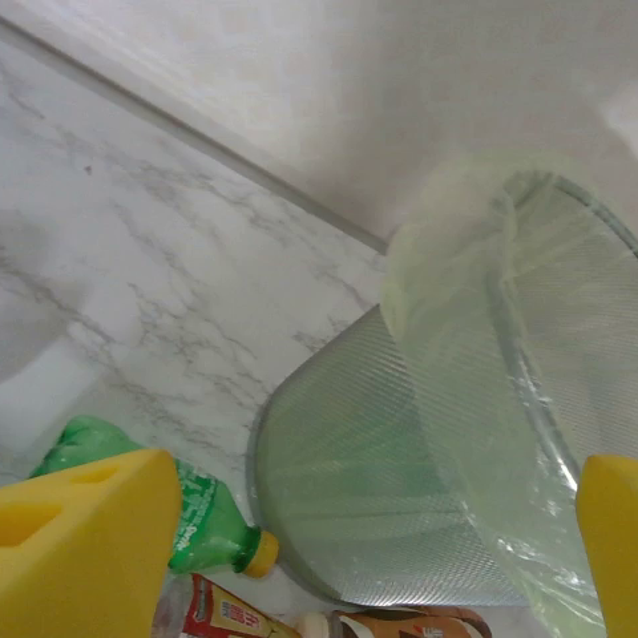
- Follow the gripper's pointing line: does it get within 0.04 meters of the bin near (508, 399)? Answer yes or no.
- No
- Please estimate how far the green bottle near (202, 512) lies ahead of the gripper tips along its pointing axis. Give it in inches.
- 5.8 inches
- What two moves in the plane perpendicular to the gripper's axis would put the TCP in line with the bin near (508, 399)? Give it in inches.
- 2.1 inches to the right, 2.4 inches down
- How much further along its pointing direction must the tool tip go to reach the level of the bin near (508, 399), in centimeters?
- 10.0 centimeters
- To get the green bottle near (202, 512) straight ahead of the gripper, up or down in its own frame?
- Down
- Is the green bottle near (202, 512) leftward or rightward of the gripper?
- Left
